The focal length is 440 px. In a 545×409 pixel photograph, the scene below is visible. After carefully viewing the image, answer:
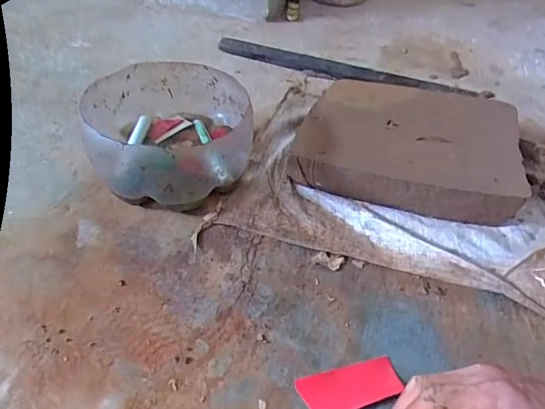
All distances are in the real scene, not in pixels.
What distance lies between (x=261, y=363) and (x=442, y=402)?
0.754 ft

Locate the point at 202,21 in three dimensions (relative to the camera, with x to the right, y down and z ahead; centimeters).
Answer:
(-18.2, -47.9, 116.3)

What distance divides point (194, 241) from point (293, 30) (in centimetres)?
78.5

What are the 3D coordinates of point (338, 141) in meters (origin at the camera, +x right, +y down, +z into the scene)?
(0.100, -0.096, 0.676)

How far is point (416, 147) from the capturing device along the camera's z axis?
0.674m

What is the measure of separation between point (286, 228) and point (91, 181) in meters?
0.313

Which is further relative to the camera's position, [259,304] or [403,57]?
[403,57]

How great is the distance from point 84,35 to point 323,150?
28.62 inches

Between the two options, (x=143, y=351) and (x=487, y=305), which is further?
(x=487, y=305)

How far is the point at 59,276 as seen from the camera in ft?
1.843

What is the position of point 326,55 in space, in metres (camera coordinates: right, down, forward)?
(0.137, -0.375, 1.119)

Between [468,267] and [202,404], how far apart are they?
1.215 ft

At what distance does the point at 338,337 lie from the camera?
521mm

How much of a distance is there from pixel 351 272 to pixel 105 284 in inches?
12.38

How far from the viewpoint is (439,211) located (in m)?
0.651

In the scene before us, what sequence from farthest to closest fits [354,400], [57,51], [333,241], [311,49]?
[311,49] > [57,51] > [333,241] > [354,400]

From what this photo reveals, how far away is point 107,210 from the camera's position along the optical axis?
0.650 meters

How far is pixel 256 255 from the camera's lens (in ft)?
1.979

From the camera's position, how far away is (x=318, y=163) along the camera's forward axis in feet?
2.154

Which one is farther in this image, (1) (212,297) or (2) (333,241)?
(2) (333,241)

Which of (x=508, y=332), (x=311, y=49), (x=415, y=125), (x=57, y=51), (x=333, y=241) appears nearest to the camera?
(x=508, y=332)

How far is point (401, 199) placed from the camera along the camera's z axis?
0.648m

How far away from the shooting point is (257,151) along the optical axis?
76.6 centimetres
